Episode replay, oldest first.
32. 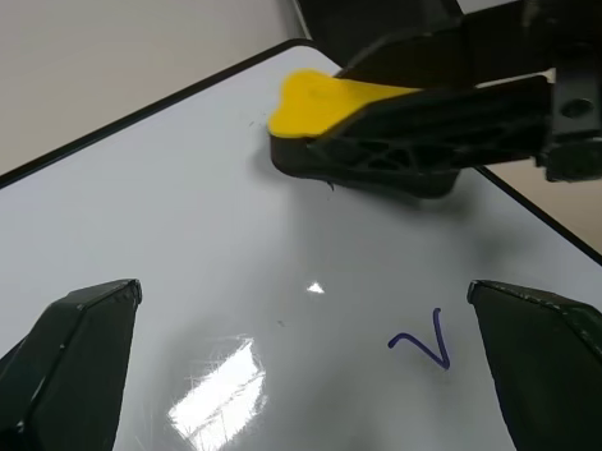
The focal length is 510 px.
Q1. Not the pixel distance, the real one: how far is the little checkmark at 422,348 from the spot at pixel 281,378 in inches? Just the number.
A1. 1.9

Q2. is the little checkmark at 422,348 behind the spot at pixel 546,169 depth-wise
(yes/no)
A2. yes

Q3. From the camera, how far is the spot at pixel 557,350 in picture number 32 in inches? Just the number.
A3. 3.0

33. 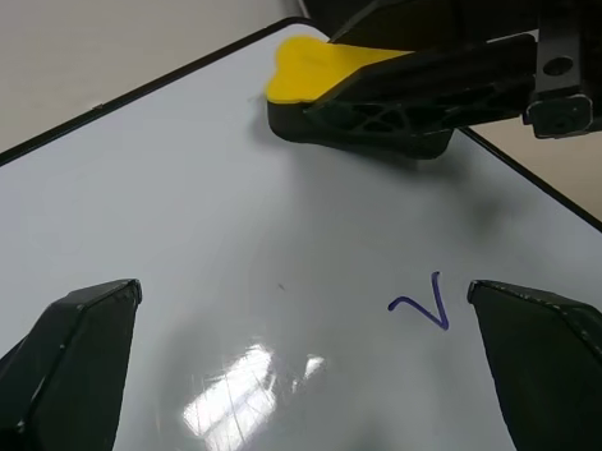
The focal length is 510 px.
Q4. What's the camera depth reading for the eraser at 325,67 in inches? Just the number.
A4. 7.0

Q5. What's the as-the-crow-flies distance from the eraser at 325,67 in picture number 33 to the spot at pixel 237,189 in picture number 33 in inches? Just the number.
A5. 2.1

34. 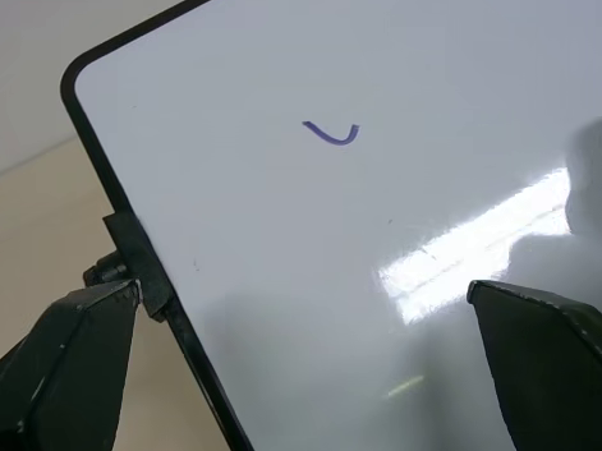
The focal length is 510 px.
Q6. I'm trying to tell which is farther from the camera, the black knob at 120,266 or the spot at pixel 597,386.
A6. black knob at 120,266

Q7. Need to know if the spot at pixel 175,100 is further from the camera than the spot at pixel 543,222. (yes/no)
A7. yes

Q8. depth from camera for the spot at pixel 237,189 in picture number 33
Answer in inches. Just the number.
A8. 7.0

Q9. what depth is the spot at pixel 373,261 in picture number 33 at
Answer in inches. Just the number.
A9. 6.9

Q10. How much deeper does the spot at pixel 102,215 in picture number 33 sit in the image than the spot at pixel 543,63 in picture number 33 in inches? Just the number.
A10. 1.1

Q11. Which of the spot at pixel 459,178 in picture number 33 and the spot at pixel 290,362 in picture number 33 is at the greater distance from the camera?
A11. spot at pixel 459,178 in picture number 33

